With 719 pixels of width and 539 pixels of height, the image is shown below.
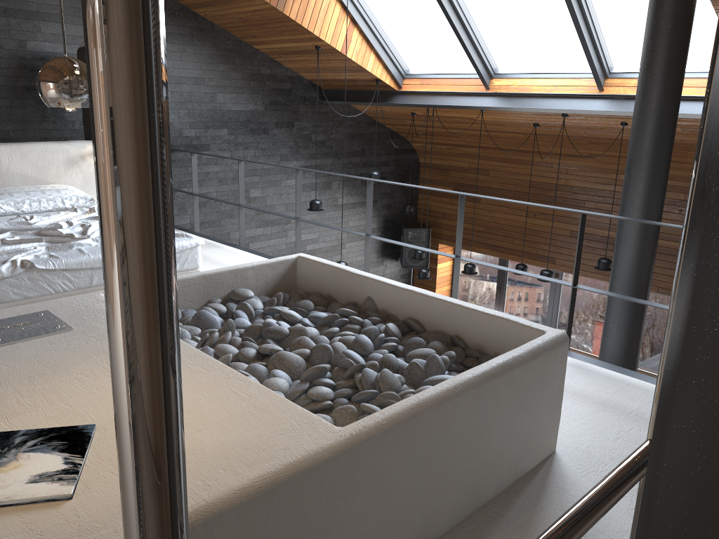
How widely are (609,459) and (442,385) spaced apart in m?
1.15

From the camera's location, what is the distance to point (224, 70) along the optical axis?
7.59 meters

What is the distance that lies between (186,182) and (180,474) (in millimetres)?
7681

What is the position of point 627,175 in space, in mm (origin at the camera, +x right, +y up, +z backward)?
(1863, 643, -4331)

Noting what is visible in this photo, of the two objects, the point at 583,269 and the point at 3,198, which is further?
the point at 583,269

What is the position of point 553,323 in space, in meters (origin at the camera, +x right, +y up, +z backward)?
(3.04, -0.87, -9.77)

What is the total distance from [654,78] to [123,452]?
4.55m

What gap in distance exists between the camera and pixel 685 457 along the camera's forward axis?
0.71ft

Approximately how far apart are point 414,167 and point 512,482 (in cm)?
829

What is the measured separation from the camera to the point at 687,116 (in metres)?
5.51

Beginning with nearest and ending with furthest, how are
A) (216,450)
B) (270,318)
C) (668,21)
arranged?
(216,450) < (270,318) < (668,21)

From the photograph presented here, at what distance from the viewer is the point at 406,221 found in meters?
10.6

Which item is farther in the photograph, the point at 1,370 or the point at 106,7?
the point at 1,370

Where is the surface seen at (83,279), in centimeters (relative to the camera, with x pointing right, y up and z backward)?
(-158, -7, -356)

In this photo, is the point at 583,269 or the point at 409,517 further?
the point at 583,269

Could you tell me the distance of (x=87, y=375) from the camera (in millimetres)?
2164

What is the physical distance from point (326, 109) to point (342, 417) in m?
7.17

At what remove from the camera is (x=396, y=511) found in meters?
2.03

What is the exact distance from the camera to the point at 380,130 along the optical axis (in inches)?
382

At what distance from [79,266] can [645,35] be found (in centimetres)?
384

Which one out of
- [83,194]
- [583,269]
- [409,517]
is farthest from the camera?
[583,269]

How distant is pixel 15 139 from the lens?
6.29m

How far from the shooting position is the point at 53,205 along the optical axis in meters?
4.78
